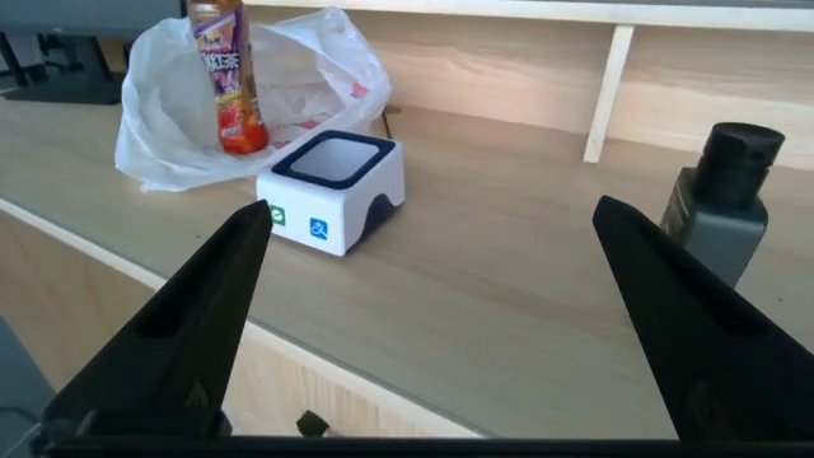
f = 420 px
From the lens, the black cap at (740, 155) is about 0.216 m away.
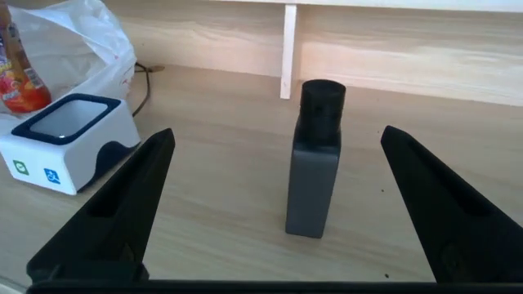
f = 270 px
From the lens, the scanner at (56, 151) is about 0.274 m away.
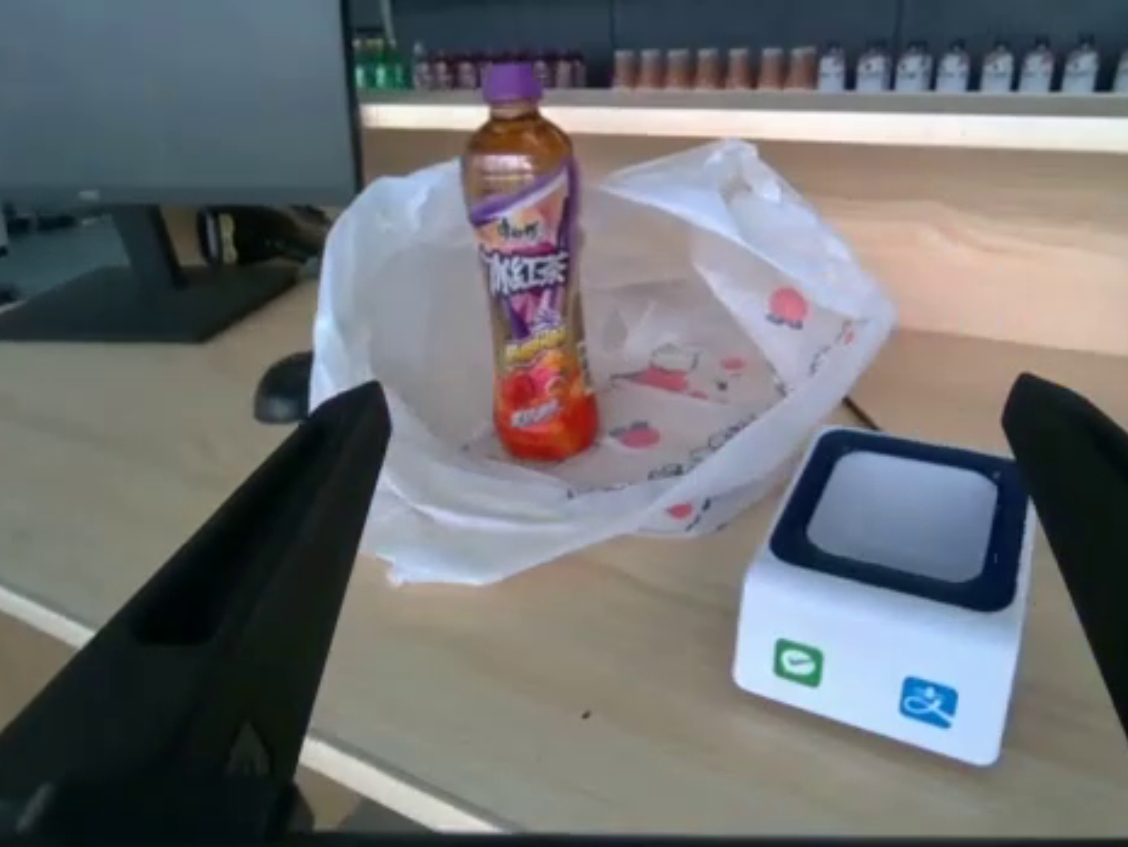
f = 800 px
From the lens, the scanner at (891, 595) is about 0.289 m away.
